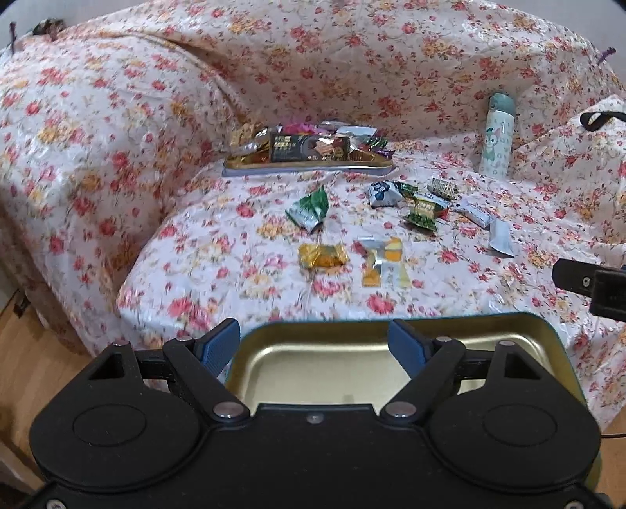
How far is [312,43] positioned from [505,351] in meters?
0.581

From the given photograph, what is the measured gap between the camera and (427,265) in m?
0.326

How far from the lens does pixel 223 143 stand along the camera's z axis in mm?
549

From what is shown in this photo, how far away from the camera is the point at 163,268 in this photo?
1.036 feet

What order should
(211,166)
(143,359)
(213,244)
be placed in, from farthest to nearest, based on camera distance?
(211,166) > (213,244) > (143,359)

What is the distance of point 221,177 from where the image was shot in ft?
1.611

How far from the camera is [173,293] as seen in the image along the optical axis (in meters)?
0.291

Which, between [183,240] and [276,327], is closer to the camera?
[276,327]

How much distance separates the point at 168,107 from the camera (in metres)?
0.385

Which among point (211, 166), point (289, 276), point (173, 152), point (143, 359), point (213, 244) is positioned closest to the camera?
point (143, 359)

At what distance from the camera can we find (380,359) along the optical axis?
25.3 centimetres

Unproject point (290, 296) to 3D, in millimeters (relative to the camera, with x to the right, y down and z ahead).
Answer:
(-25, 41, 290)

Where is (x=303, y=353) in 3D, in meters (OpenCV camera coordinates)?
(-0.011, 0.092, 0.263)

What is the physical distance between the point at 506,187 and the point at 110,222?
68.1cm

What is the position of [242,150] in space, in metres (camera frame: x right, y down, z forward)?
(-0.130, -0.185, 0.483)

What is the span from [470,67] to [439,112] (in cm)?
13.7

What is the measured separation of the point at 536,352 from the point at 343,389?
0.207 meters

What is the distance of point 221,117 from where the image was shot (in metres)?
0.536

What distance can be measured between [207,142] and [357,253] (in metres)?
0.381

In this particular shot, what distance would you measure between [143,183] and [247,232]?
181 mm

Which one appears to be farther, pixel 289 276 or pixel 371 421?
pixel 289 276

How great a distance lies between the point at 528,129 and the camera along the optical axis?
0.481 m
